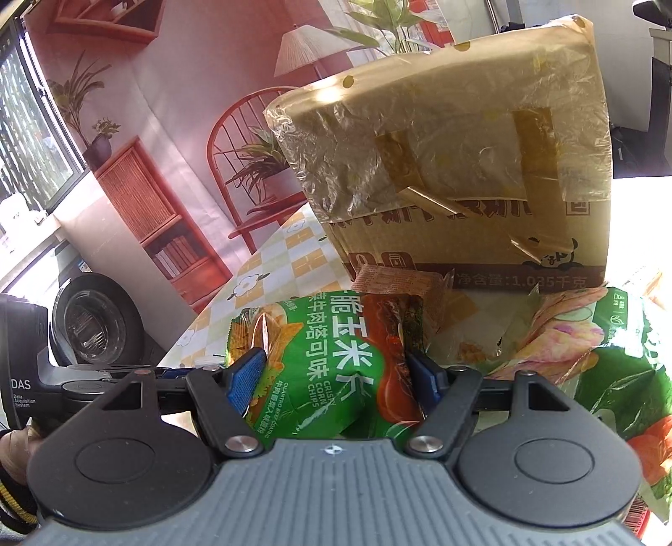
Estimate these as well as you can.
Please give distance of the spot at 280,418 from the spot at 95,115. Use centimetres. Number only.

102.3

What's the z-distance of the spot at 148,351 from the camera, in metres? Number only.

1.251

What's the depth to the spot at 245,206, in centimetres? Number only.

91.3

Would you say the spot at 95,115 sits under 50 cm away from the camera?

Nope.

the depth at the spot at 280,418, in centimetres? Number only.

10.2

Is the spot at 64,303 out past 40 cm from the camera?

Yep.

